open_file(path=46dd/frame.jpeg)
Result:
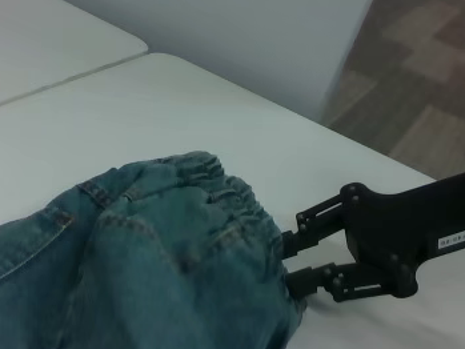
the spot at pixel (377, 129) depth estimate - 270.0 centimeters
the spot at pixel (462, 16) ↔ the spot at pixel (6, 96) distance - 408.6 centimeters
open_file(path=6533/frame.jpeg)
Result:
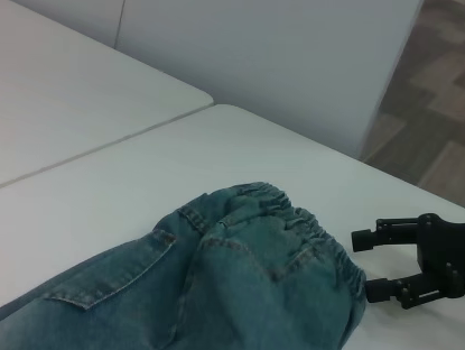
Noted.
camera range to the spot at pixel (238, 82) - 96.1 centimeters
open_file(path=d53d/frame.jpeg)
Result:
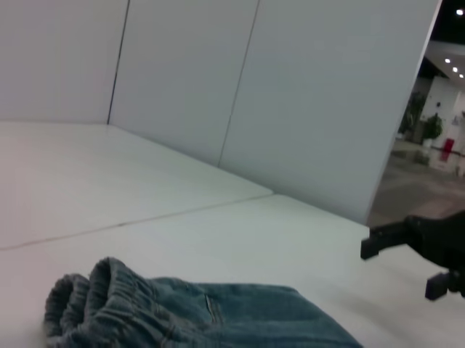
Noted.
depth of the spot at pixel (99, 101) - 128.2 centimeters
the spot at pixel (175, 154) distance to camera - 116.0 centimeters
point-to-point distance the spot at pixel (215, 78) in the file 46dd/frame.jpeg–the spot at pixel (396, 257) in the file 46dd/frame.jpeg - 42.4 centimeters
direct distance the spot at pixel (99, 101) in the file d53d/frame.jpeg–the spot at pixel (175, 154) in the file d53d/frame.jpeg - 30.7 centimeters
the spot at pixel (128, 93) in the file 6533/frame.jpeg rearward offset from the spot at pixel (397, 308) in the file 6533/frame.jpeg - 27.5 centimeters
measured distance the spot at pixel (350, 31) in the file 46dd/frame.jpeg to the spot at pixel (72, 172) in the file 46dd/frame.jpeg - 39.5 centimeters
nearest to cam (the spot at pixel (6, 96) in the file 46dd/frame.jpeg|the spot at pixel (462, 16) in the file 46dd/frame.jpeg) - the spot at pixel (6, 96) in the file 46dd/frame.jpeg
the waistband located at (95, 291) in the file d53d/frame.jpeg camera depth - 34.7 centimeters
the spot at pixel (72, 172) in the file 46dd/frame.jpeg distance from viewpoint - 60.9 centimeters
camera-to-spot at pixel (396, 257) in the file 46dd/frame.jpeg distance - 51.3 centimeters
